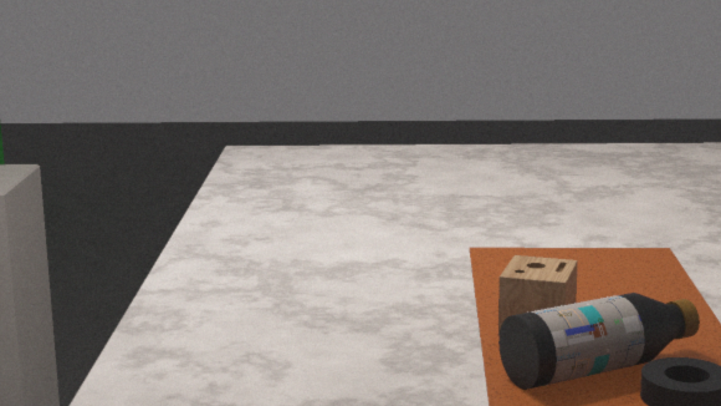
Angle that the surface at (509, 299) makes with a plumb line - 0 deg
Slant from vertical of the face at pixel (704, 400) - 0 deg
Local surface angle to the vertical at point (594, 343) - 16 deg
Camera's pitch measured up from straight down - 75 deg
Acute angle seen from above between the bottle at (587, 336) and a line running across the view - 25 deg
